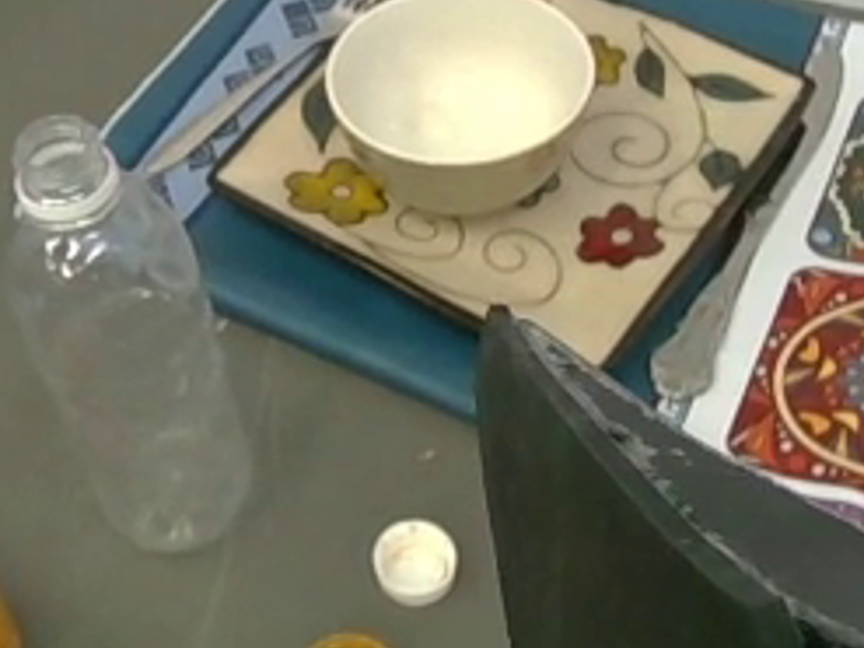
If a pan meant to centre the bottle at (110, 292) went the right way but far too far, which edge of the view would the bottle at (110, 292) drift toward, left or right?
=> right
If y increases upward from the bottom of the image, is the y of the bottle at (110, 292) minus the y of the white cap at (411, 562) negative or positive?
=> positive
If the white cap at (411, 562) and the bottle at (110, 292) were swept rightward together in the camera's view, which of the white cap at (411, 562) or the bottle at (110, 292) would be at the back, liable to be bumped from behind?
=> the bottle
